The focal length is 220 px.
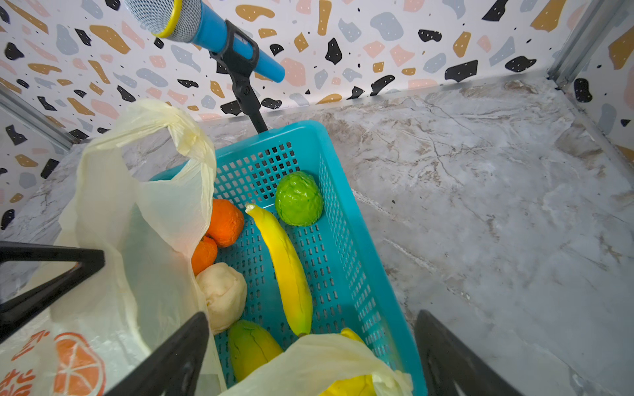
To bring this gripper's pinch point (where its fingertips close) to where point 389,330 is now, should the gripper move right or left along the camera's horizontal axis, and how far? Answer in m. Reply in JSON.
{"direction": "right", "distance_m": 0.056}

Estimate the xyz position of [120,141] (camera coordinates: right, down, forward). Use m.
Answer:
(-0.163, -0.044, 0.189)

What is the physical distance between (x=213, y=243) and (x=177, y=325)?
11.0 cm

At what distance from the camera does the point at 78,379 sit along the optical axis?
0.157m

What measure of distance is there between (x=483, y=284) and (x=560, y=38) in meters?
0.431

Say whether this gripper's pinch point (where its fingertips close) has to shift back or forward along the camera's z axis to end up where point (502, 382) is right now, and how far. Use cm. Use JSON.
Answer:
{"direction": "back", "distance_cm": 3.5}

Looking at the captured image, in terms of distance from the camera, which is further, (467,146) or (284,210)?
(467,146)

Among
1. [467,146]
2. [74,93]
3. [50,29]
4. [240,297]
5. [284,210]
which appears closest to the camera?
[240,297]

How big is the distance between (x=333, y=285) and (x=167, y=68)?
1.733 feet

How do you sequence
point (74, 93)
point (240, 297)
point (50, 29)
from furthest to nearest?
point (74, 93)
point (50, 29)
point (240, 297)

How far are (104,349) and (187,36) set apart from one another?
9.64 inches

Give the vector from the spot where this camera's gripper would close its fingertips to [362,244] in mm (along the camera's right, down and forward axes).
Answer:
(45, -11, 99)

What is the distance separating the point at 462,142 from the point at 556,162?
0.112 metres

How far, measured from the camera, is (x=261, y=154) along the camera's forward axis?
0.311 metres

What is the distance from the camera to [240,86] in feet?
0.865

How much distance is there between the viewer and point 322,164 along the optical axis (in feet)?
0.908

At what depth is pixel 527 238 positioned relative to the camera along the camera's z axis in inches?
10.31

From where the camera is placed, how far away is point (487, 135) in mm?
346

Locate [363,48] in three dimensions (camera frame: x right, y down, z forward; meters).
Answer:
(0.095, -0.259, 0.413)

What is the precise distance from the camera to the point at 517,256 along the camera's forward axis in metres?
0.254

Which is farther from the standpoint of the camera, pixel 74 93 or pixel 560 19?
pixel 74 93

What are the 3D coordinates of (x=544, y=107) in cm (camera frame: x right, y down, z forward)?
(36.9, -13.2, 35.1)

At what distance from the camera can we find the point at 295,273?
0.887 feet

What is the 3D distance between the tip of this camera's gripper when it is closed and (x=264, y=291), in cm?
22.0

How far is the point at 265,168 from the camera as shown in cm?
32.4

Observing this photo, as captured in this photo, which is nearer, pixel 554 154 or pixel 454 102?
pixel 554 154

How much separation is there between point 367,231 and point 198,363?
14.9cm
